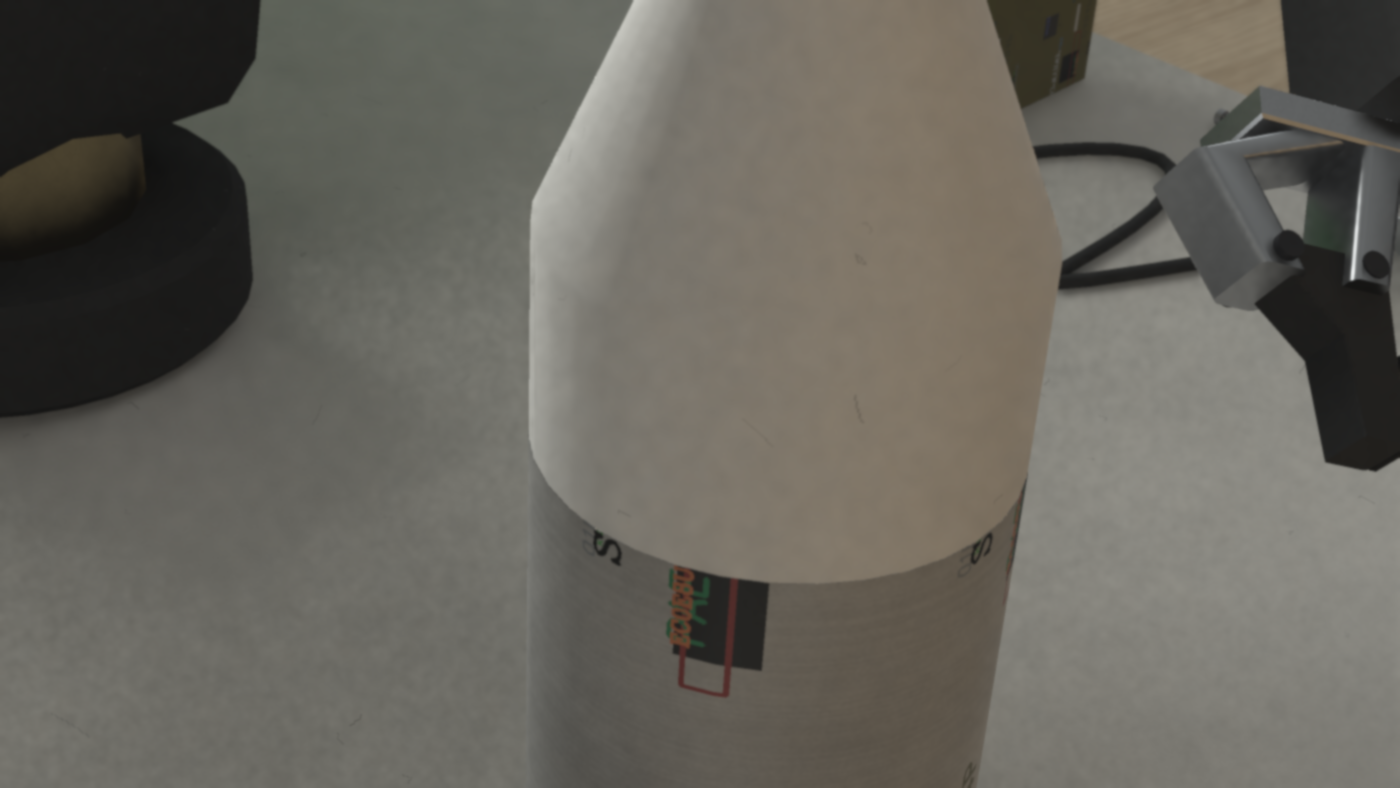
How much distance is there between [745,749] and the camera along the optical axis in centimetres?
30.0

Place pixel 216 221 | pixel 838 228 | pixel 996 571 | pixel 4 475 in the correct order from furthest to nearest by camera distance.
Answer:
pixel 216 221
pixel 4 475
pixel 996 571
pixel 838 228

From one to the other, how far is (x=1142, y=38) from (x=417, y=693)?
2284 millimetres

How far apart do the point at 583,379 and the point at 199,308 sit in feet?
1.115

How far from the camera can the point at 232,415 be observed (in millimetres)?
582

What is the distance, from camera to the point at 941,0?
263mm

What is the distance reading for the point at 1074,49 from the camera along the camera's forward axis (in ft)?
2.613

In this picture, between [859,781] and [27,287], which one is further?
[27,287]

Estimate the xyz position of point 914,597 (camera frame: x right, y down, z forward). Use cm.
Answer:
(3.0, 2.9, 29.1)

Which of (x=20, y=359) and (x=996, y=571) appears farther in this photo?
(x=20, y=359)

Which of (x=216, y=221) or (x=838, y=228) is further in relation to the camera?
(x=216, y=221)

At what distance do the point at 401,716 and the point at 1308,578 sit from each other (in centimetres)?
23.9

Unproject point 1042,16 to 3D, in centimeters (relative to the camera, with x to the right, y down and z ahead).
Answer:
(12.7, -14.0, 76.9)

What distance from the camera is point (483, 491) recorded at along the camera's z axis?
557mm

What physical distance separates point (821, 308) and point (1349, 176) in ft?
0.349

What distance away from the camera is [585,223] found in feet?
0.905

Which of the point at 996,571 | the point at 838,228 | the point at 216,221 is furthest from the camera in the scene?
the point at 216,221

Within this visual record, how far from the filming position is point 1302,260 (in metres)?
0.310

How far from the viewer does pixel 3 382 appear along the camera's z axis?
1.853 feet

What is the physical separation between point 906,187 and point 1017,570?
0.291 metres

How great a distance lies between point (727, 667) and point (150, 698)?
0.760 ft

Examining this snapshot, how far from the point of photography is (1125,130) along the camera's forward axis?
77.4 cm

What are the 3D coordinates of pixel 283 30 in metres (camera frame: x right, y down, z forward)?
(-0.164, -0.143, 0.814)
